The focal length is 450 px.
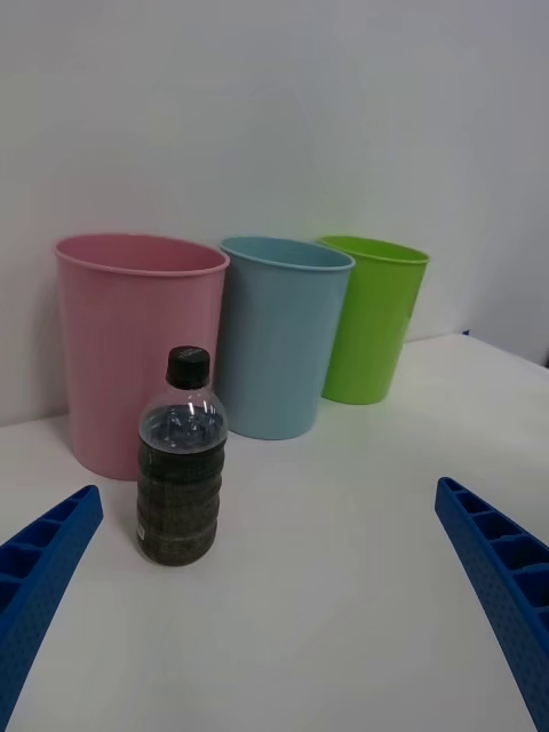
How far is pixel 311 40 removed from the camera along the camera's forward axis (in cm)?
54.0

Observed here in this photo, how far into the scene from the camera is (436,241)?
2.769ft

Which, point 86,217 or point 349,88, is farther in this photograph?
point 349,88

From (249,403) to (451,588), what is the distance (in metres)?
0.284

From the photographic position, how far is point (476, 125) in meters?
0.765

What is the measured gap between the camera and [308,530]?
42.8 centimetres

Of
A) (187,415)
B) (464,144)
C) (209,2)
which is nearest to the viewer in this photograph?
(187,415)

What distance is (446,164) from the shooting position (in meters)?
0.766

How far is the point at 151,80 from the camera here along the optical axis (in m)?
0.460

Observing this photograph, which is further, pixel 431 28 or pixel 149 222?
pixel 431 28

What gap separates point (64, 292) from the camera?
396 mm

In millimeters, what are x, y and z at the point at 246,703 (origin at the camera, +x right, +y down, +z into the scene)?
(-16, 210, 278)

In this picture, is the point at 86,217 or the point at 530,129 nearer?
the point at 86,217

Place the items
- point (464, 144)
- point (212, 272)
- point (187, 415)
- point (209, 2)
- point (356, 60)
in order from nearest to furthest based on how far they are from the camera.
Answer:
point (187, 415), point (212, 272), point (209, 2), point (356, 60), point (464, 144)

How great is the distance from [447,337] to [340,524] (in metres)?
0.711

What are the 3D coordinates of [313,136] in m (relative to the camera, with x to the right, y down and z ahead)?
(0.055, -0.311, 0.599)

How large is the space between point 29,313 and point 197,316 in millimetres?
206

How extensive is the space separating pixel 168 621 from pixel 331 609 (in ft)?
0.406

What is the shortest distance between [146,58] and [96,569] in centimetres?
48.4

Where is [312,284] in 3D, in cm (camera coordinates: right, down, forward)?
(4.2, -8.9, 47.7)

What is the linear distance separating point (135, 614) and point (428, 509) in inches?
12.05

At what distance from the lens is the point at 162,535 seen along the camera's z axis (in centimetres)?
35.8

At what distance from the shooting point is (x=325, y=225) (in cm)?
67.7
